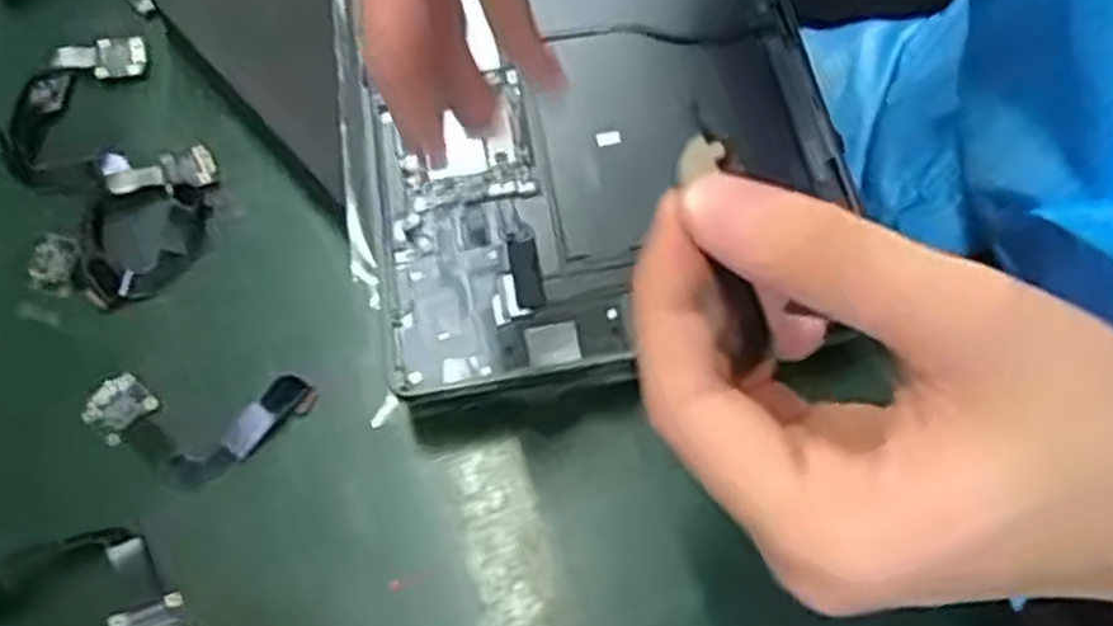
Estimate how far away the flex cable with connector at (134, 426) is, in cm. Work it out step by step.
Opposite edges: (82, 409), (310, 411)
True size ~ 7.7 cm
Apparent size = sqrt((310 - 82)**2 + (411 - 409)**2) = 228 px
Focal length ~ 970 px
Depth = focal length * true size / apparent size = 970 * 7.7 / 228 = 32.8 cm
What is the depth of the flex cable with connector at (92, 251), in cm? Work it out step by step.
Opposite edges: (33, 246), (206, 245)
True size ~ 6.5 cm
Apparent size = sqrt((206 - 33)**2 + (246 - 245)**2) = 173 px
Depth = focal length * true size / apparent size = 970 * 6.5 / 173 = 36.4 cm
